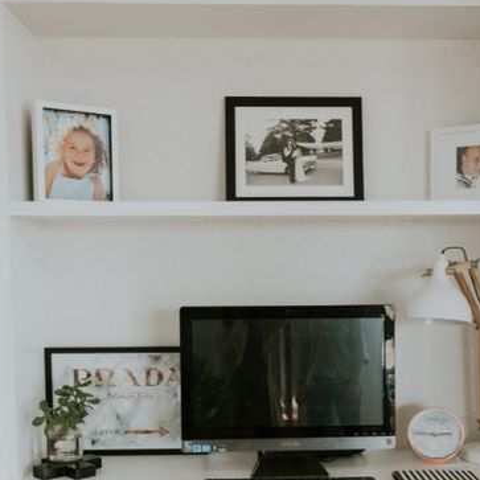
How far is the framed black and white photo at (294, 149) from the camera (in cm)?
222.3
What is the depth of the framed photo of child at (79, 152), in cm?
210.4
